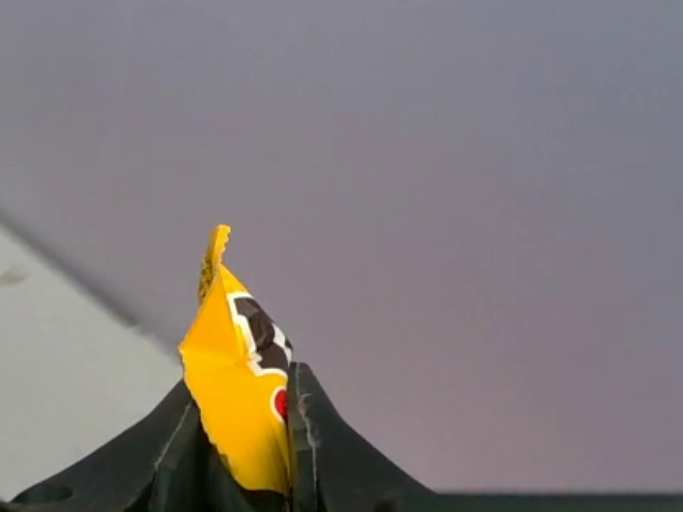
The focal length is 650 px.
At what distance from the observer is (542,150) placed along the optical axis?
1.563ft

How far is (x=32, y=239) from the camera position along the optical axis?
0.83 metres

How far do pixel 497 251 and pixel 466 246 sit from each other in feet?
0.08

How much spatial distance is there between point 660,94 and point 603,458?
0.994 feet

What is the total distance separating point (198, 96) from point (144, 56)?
0.07 meters

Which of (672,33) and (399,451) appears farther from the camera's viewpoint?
(399,451)

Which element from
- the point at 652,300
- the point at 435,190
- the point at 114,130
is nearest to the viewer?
the point at 652,300

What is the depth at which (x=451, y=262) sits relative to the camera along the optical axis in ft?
1.80

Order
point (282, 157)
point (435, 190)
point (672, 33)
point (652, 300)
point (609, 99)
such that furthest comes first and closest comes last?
1. point (282, 157)
2. point (435, 190)
3. point (652, 300)
4. point (609, 99)
5. point (672, 33)

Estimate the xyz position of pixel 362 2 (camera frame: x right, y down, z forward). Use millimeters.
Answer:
(14, -186, 494)

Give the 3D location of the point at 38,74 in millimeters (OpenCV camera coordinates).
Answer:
(-330, -197, 686)

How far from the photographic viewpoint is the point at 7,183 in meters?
0.80

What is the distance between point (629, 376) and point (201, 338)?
471 mm

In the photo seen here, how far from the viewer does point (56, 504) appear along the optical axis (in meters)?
0.06

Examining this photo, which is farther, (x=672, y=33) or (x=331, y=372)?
(x=331, y=372)

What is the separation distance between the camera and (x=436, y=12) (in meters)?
0.47

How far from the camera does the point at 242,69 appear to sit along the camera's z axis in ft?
1.85

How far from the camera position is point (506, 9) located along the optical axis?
17.75 inches

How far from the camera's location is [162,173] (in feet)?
2.19

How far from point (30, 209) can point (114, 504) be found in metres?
0.83

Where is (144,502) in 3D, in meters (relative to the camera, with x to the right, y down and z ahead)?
(-0.023, 0.028, 0.070)

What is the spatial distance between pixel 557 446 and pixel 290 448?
53.2 centimetres

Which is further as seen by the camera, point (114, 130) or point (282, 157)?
point (114, 130)
